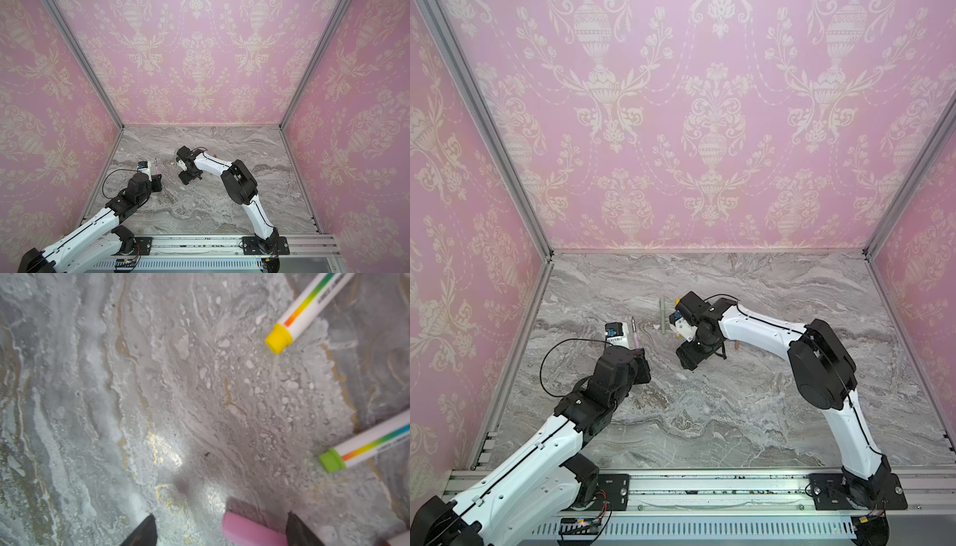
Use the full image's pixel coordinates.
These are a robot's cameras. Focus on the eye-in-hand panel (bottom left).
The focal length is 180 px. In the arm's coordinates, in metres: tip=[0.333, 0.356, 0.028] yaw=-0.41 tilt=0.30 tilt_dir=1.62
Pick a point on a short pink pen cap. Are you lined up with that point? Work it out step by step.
Short pink pen cap: pixel (255, 538)
Where the gripper would land: (220, 513)
Offset right in the picture ≈ 0.021 m
Offset up in the picture ≈ -0.007 m
Picture right, in the arm's axes = (cos(yaw), sin(yaw)) = (cos(-0.41), sin(-0.41)) = (0.917, -0.399)
Picture up, in the arm's axes = (-sin(yaw), cos(yaw)) = (0.399, 0.917)
Move = offset right × picture right + offset up × picture up = 0.021 × (0.917, -0.399) + (-0.007) × (0.399, 0.917) = (0.016, -0.015) m
Goal = tip + move = (0.333, 0.356) + (0.016, -0.015) = (0.349, 0.341) m
Length of the move = √(0.016² + (-0.015)²) = 0.022 m
Lined up (within 0.02 m)? 0.022 ≥ 0.02, so no
